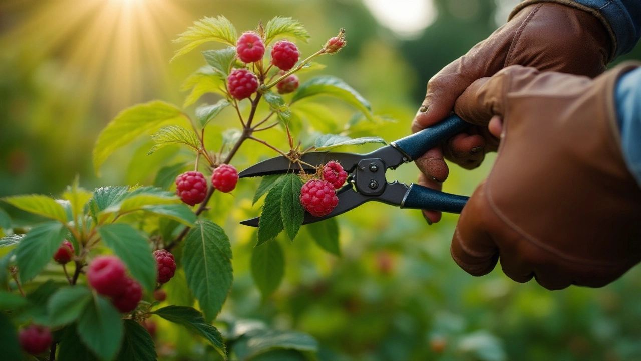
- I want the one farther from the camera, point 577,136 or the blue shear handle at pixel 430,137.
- The blue shear handle at pixel 430,137
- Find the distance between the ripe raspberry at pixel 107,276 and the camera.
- 27.0 cm
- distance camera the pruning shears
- 37.5 cm
